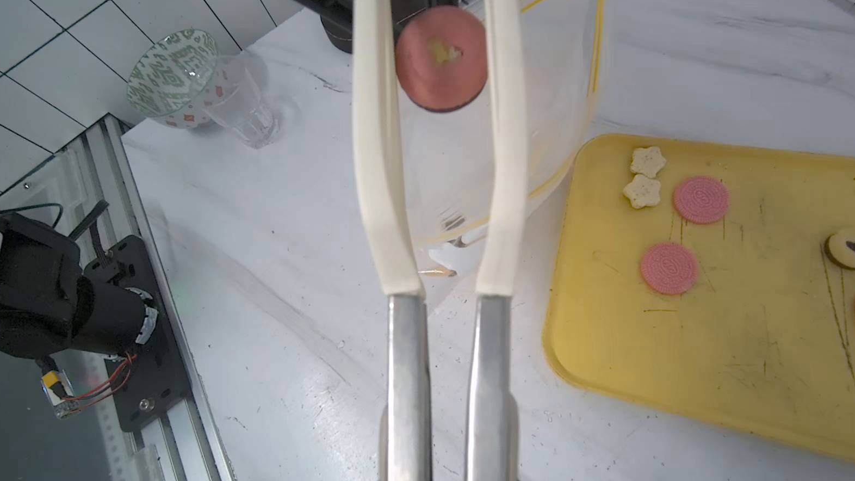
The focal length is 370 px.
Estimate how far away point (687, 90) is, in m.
0.35
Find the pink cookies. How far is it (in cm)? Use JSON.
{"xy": [700, 199], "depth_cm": 31.5}
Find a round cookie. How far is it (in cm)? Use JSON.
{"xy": [850, 246], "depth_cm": 28.2}
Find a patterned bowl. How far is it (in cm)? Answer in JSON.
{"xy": [173, 74], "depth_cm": 43.2}
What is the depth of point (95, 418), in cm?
35.2
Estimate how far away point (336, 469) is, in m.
0.30
